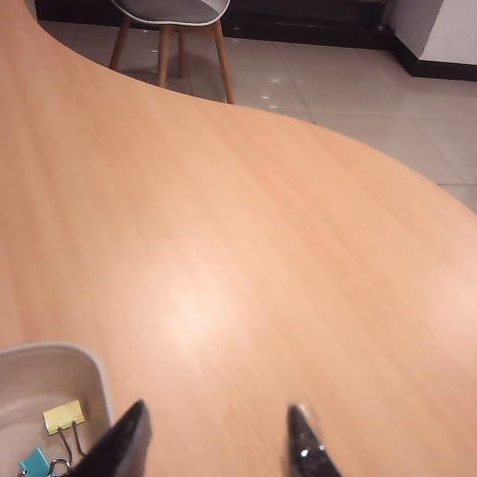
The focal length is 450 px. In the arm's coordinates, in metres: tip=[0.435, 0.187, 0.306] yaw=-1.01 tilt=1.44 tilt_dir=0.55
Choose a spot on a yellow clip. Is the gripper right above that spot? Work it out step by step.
Yellow clip: at (59, 417)
Going straight down, the gripper lands: below the image
Error right in the image ~ -0.109 m
Error up in the image ~ 0.122 m
Image right, in the arm's axes = (cos(yaw), sin(yaw)) = (cos(-1.01), sin(-1.01)) = (0.532, -0.847)
Image up, in the arm's axes = (-sin(yaw), cos(yaw)) = (0.847, 0.532)
Move = error right * image right + error up * image up = -0.109 * (0.532, -0.847) + 0.122 * (0.847, 0.532) = (0.045, 0.157) m
Goal = tip + move = (0.435, 0.187) + (0.045, 0.157) = (0.480, 0.344) m
Distance to move = sqrt(0.045**2 + 0.157**2) = 0.163 m
Lined up (within 0.02 m)? 0.163 >= 0.02, so no
